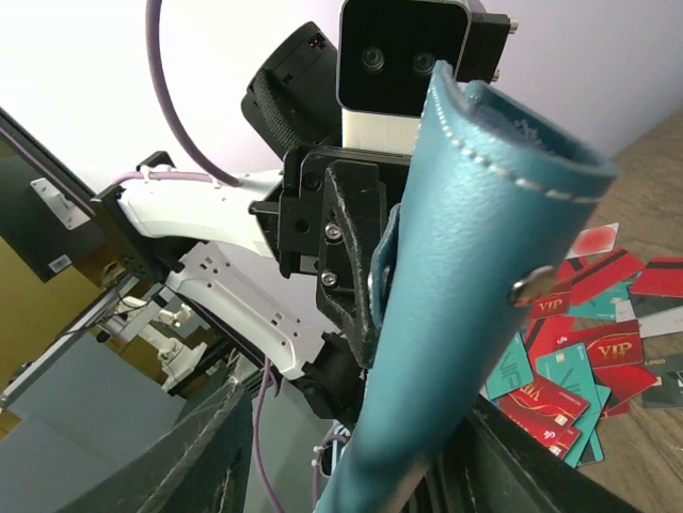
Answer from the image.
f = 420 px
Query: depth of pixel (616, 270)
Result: 48.1 centimetres
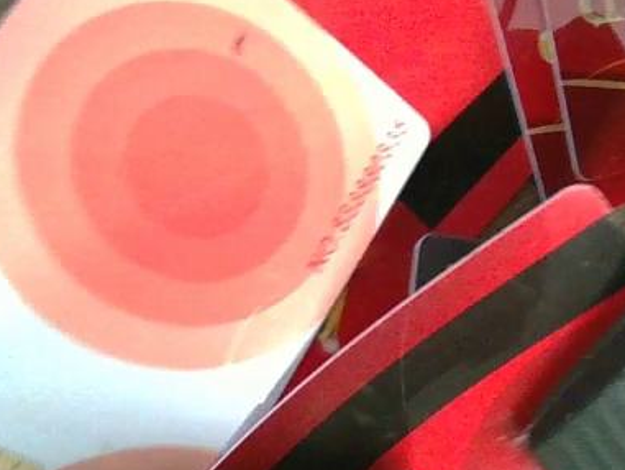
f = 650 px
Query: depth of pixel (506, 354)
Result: 8.9 centimetres
